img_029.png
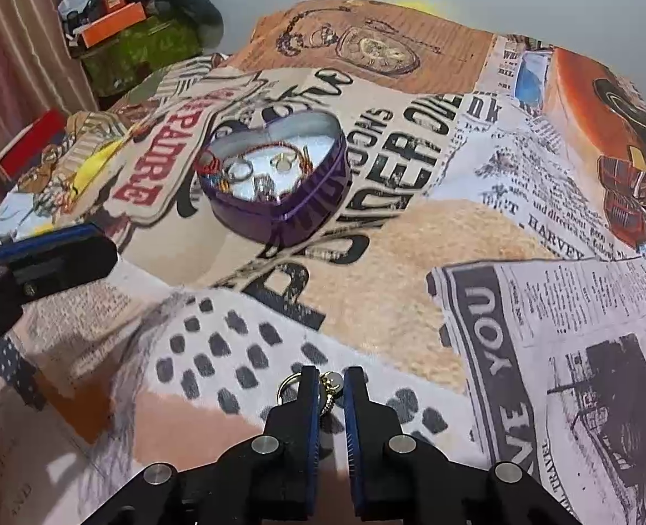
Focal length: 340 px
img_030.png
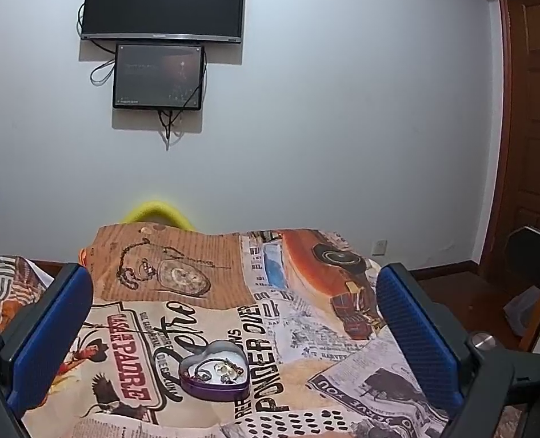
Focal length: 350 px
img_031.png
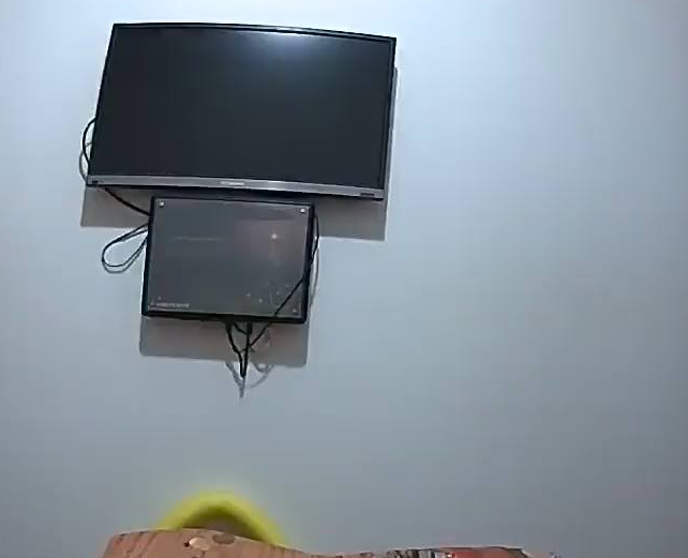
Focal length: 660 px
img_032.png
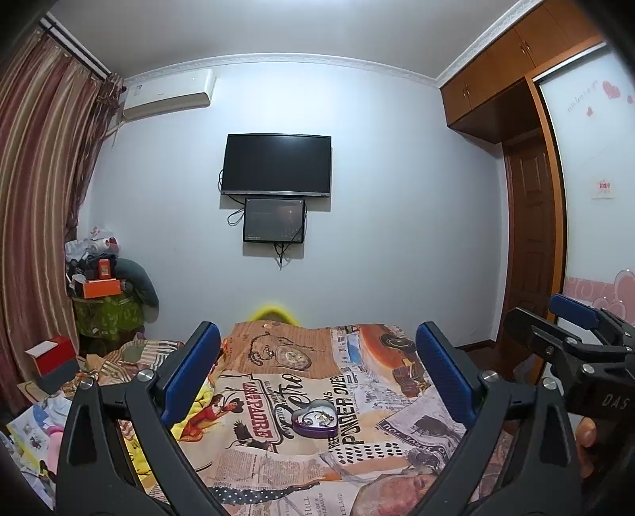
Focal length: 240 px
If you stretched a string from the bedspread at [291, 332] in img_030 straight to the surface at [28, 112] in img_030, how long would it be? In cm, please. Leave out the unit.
153.0
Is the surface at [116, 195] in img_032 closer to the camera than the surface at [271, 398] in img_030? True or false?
False
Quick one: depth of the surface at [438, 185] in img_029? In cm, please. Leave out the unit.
21.6
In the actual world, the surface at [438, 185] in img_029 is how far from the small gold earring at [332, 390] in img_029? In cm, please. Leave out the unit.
15.4
